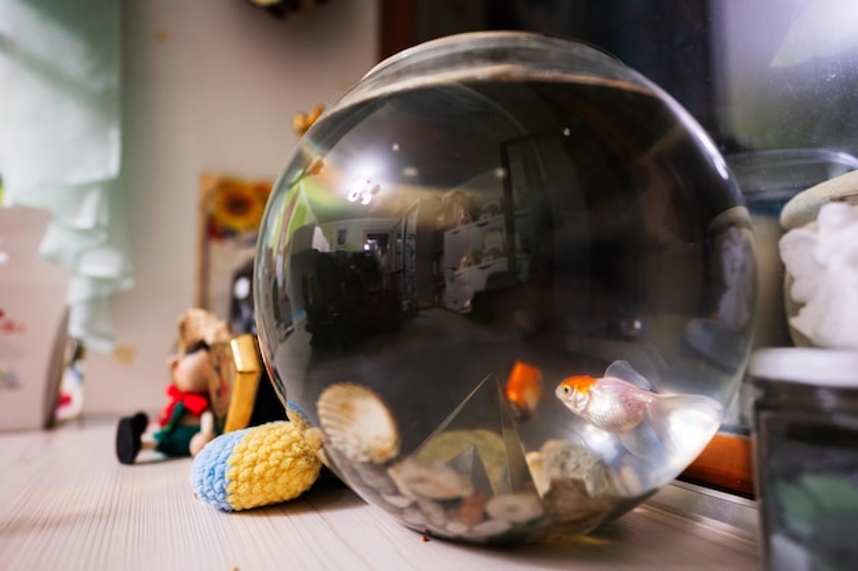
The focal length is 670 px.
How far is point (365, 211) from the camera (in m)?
0.271
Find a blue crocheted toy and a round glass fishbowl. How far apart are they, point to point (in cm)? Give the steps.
Blue crocheted toy: at (255, 466), depth ≈ 35.9 cm
Round glass fishbowl: at (505, 288), depth ≈ 24.9 cm
Offset in the image plane ≈ 15.5 cm
Depth offset = 35.9 − 24.9 = 11.0 cm
Straight-line distance = √(offset in the image plane² + depth offset²) = √(15.5² + 11.0²) = 19.0 cm
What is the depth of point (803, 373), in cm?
22.5
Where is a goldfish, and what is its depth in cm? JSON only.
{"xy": [631, 403], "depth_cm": 27.8}
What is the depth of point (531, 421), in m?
0.267
